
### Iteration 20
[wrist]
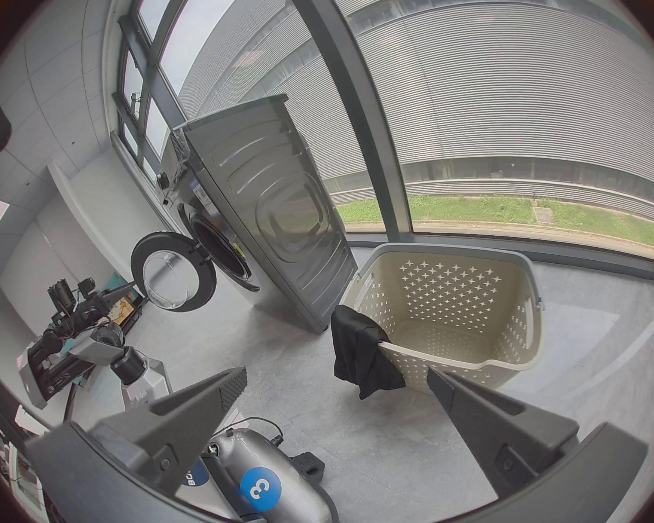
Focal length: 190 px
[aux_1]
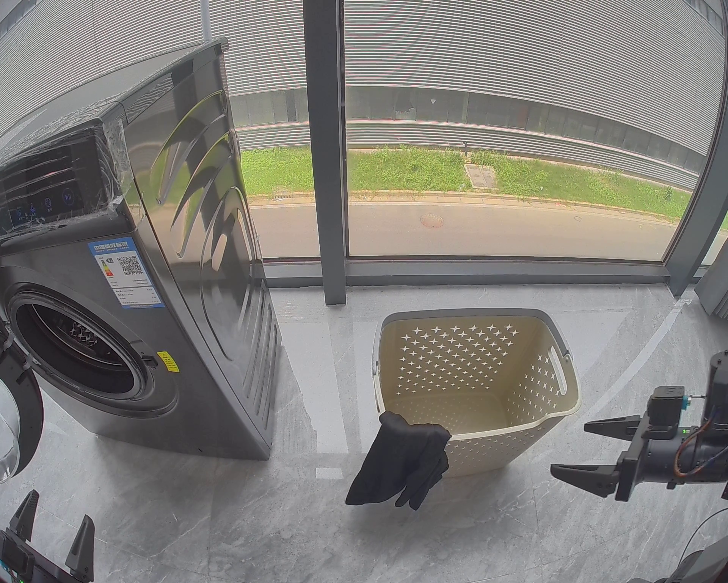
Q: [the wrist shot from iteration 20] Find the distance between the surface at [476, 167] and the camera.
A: ~574mm
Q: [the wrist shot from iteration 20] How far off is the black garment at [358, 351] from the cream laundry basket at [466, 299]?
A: ~340mm

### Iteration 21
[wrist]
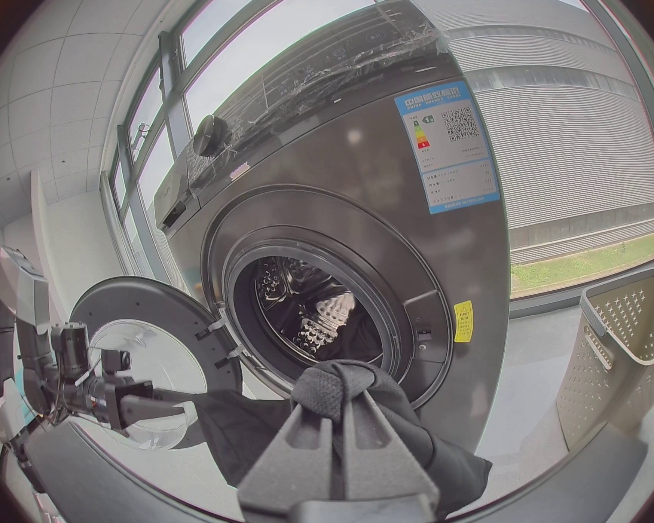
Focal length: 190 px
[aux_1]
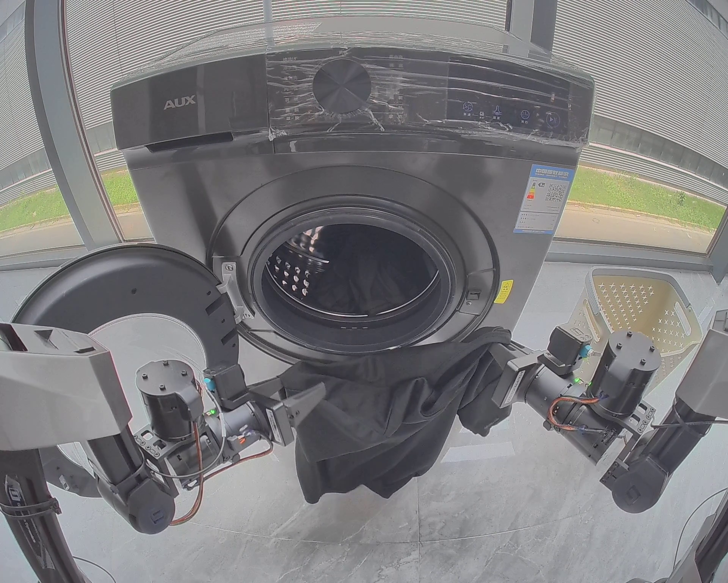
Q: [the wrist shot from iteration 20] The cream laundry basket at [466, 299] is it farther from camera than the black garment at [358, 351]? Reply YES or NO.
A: YES
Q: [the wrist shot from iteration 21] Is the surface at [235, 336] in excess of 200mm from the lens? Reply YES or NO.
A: YES
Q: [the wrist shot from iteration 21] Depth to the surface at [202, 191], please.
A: ~268mm
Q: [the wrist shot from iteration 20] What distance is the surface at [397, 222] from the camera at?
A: ~812mm
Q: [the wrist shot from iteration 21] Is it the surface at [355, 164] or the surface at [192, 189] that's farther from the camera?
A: The surface at [192, 189]
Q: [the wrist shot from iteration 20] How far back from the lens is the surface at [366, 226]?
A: ~1112mm
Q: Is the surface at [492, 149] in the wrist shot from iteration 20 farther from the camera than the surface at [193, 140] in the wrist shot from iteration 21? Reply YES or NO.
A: YES
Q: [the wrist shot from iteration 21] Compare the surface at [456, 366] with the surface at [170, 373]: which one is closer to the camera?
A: The surface at [456, 366]
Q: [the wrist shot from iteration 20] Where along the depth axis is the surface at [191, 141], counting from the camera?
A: ~358mm
